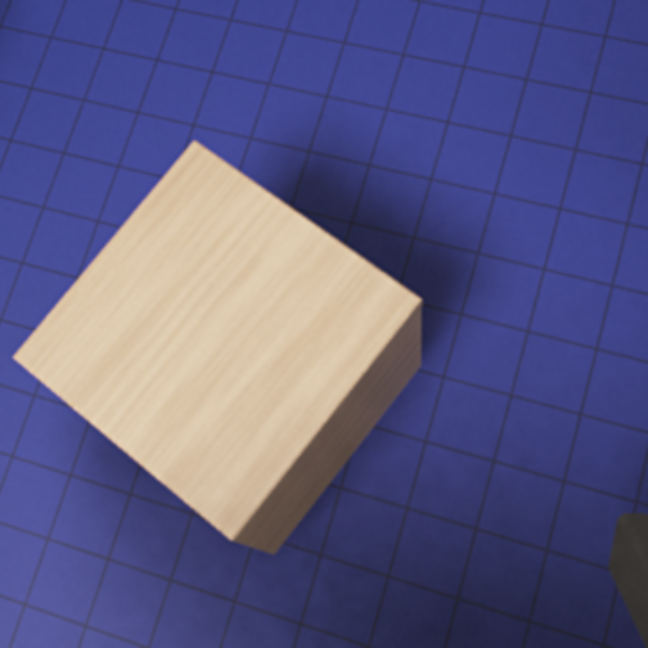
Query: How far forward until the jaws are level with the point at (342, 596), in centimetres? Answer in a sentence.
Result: In the gripper's forward direction, the gap from the tips to the point at (342, 596) measures 2.9 cm.
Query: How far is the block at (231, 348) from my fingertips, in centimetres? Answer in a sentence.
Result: The gap from the gripper tips to the block at (231, 348) is around 2.8 cm.
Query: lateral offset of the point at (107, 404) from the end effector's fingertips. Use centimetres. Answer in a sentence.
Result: With respect to the gripper tips, the lateral displacement of the point at (107, 404) is 2.5 cm to the left.
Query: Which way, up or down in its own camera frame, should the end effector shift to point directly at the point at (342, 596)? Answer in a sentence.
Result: To point straight at the point at (342, 596), the robot's hand shifts in its camera picture down.
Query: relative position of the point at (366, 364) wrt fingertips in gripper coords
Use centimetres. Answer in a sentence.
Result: Your fingertips get to the point at (366, 364) if you move the hand 1.4 cm to the right, 1.9 cm up and 1.4 cm forward.
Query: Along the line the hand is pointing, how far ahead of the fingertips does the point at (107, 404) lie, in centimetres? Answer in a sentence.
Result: For the fingertips to be even with the point at (107, 404), the arm must advance 1.5 cm.
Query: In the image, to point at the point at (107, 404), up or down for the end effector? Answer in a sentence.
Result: In this camera frame, the fingers aim at the point at (107, 404) once they move up.
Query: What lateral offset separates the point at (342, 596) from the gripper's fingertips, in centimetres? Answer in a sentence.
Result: The horizontal offset in the image from the tool tip to the point at (342, 596) is 1.3 cm to the right.
